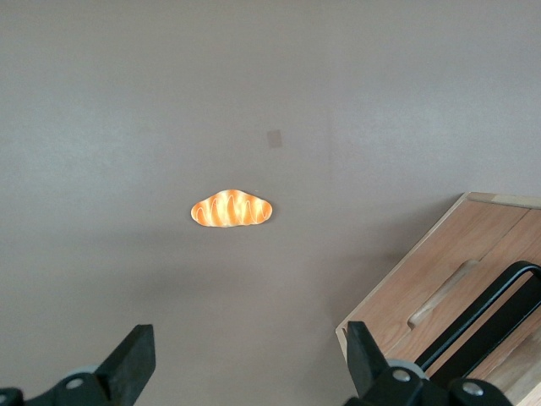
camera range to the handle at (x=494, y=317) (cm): 31.9
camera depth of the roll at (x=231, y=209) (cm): 52.8
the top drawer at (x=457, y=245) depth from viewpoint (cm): 45.7
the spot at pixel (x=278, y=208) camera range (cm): 55.5
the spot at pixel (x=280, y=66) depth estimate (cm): 52.7
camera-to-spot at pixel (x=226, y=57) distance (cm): 52.6
